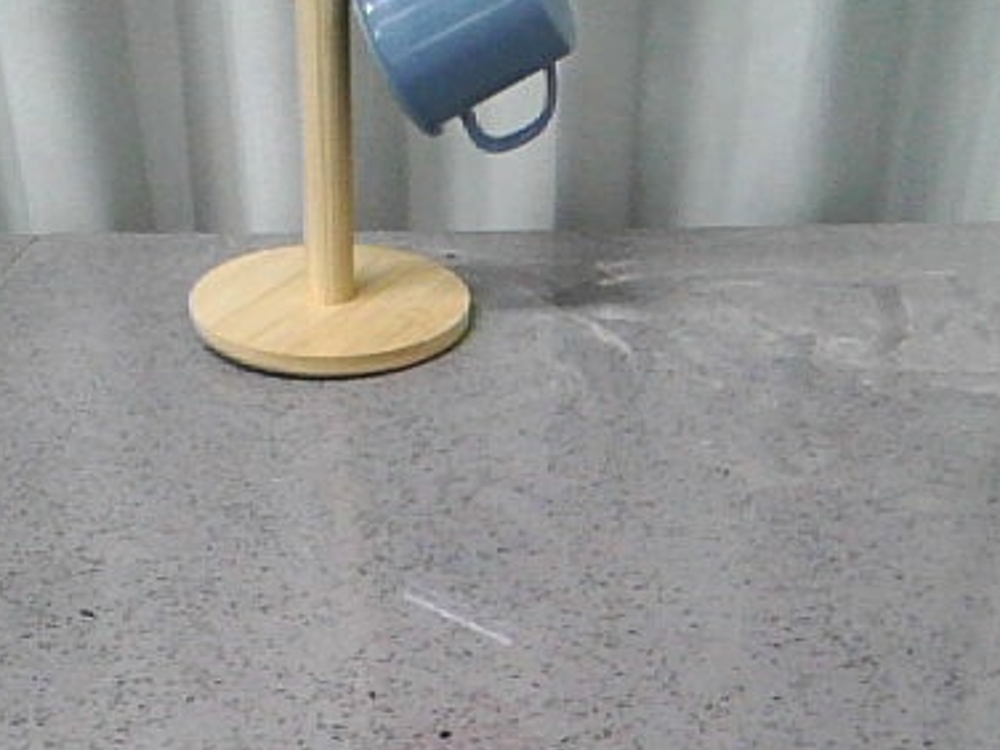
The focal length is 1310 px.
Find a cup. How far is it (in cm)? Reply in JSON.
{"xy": [461, 19], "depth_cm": 48.9}
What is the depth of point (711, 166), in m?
0.71
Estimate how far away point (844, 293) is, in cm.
61.9
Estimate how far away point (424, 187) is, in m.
0.72
